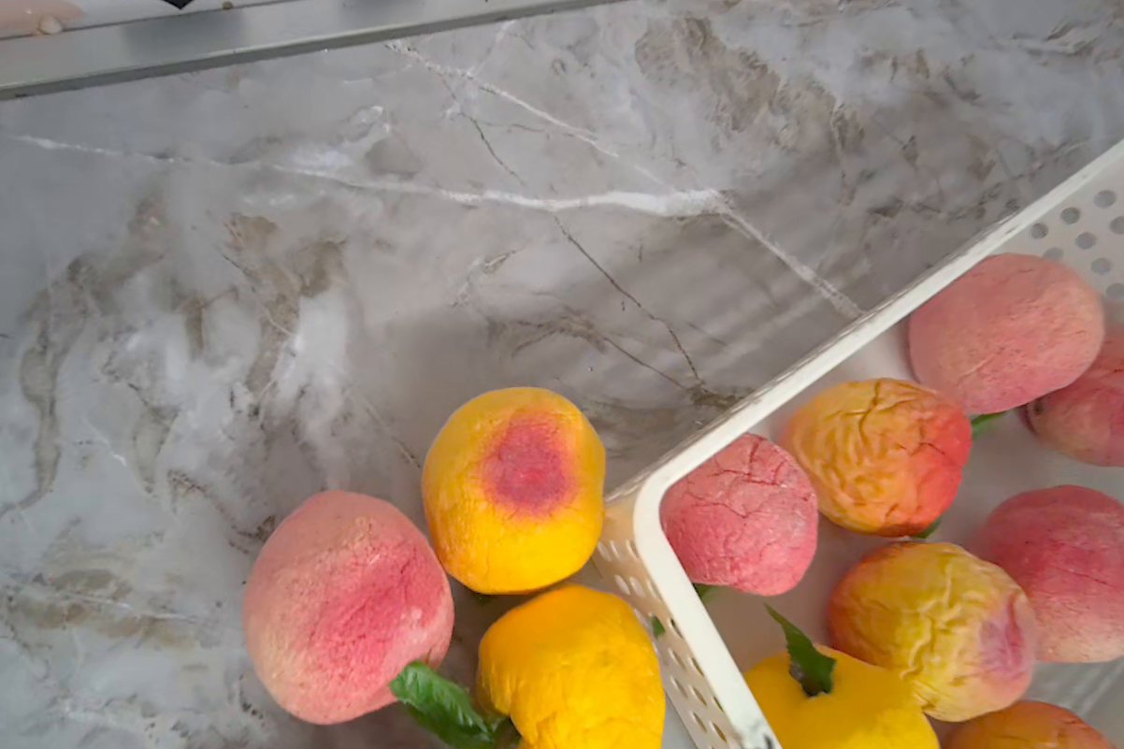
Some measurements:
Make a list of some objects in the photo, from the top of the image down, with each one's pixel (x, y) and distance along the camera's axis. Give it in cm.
1. pink peach: [1014, 330], 29.2 cm
2. pink peach: [885, 457], 26.1 cm
3. yellow orange fruit: [512, 482], 20.7 cm
4. pink peach: [745, 519], 23.2 cm
5. pink peach: [346, 593], 18.5 cm
6. yellow orange fruit: [944, 619], 24.1 cm

